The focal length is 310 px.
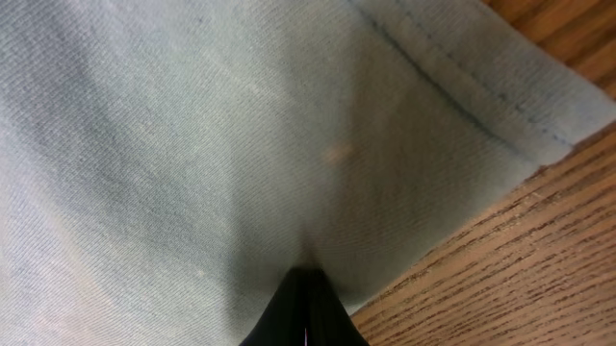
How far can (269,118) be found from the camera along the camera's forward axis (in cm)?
7.5

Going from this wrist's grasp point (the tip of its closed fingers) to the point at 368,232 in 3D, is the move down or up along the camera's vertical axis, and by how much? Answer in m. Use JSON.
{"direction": "up", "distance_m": 0.019}

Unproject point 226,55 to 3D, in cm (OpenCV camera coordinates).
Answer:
(-1.7, -2.6, 6.9)

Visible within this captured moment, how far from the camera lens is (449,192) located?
7.6 cm

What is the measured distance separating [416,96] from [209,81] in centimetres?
4.7

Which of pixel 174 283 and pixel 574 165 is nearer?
pixel 574 165

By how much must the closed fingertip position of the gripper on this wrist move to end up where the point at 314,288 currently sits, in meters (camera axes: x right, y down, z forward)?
(0.002, -0.006, -0.018)

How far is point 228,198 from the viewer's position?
84mm

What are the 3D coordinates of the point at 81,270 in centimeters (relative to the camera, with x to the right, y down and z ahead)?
(-7.1, 3.1, 9.8)

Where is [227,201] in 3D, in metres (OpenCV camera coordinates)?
(-0.021, 0.008, 0.085)

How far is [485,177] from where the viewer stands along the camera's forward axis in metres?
0.074

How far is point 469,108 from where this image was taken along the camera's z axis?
69 millimetres

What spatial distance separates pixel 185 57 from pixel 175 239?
5.2 cm

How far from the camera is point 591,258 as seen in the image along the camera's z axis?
3.04 inches

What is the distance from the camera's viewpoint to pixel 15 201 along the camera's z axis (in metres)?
0.088

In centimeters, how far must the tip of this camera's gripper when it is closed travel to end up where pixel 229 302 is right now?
2.5

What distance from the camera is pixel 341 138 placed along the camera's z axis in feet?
0.245

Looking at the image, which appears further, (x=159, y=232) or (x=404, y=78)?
(x=159, y=232)

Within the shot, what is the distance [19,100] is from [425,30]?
9.6cm

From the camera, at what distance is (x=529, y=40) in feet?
0.206

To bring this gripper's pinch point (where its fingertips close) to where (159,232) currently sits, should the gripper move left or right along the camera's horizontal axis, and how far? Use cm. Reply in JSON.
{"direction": "left", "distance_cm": 4.2}

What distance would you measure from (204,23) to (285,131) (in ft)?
0.095

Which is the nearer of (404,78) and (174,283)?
(404,78)

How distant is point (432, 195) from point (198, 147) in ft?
0.196

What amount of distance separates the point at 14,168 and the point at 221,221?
2.24 inches
